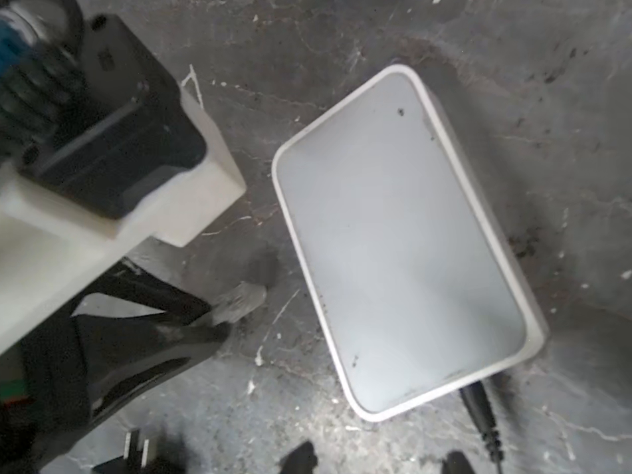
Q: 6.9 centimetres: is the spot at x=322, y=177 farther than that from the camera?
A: yes
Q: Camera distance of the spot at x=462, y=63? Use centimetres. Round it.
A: 16
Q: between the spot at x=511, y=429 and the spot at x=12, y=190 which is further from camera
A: spot at x=511, y=429
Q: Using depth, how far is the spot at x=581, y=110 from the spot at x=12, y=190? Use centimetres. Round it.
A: 16
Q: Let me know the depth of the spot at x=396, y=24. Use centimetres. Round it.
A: 18
